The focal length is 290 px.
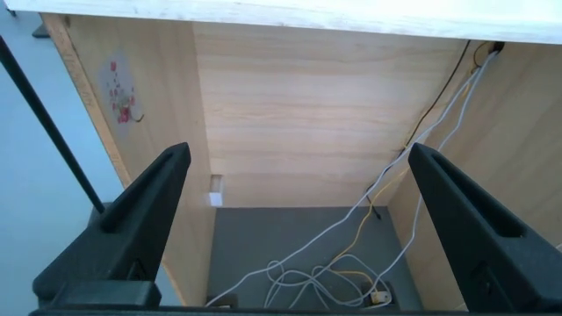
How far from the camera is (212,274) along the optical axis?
1018mm

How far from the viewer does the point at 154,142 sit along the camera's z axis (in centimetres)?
42.0

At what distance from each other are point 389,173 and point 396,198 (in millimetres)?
137

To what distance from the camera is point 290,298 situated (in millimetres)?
1000

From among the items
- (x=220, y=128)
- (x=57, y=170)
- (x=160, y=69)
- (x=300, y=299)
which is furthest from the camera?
(x=57, y=170)

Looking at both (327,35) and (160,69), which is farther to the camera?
(327,35)

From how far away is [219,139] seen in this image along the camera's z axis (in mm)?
920

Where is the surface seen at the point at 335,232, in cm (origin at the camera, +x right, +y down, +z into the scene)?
(20.8, 25.5, 115.9)

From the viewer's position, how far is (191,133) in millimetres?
680

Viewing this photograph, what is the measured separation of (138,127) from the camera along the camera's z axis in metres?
0.356

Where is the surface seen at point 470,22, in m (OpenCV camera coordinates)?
(0.136, -0.105, 0.214)

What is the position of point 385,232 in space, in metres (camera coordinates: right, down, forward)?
(0.414, 0.259, 1.181)

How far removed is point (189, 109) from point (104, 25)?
1.264 feet

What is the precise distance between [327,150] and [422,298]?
2.015 feet

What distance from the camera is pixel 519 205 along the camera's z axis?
0.690 m

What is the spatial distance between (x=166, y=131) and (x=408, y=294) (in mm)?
996

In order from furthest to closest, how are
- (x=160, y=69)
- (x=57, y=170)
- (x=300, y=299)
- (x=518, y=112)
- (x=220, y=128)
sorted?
(x=57, y=170) > (x=300, y=299) > (x=220, y=128) > (x=518, y=112) > (x=160, y=69)

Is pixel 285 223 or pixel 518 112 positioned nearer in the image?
pixel 518 112

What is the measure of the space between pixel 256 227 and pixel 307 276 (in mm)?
255

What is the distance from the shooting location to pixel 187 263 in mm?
676

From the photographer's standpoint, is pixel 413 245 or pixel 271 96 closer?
pixel 271 96

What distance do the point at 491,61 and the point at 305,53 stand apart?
0.472 meters

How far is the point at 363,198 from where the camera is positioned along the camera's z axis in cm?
121.0
